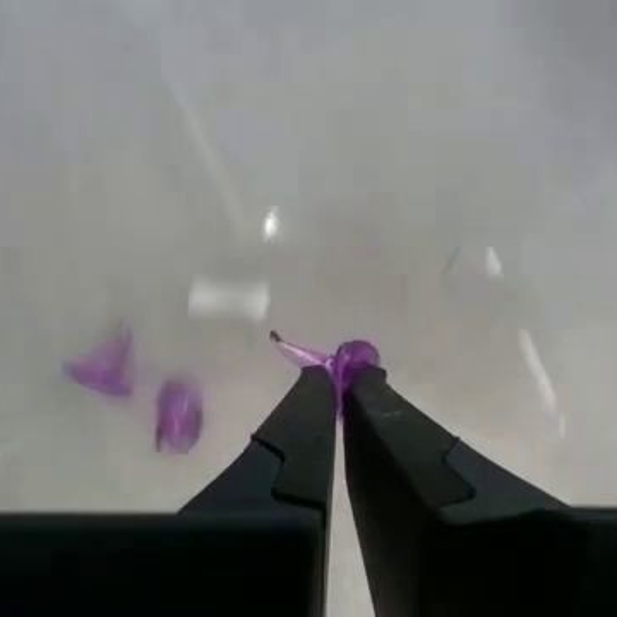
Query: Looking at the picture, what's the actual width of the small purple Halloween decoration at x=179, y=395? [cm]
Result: About 1.4 cm.
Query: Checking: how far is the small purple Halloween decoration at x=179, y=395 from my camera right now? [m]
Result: About 0.177 m.
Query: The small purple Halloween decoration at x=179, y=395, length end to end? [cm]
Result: About 2.5 cm.
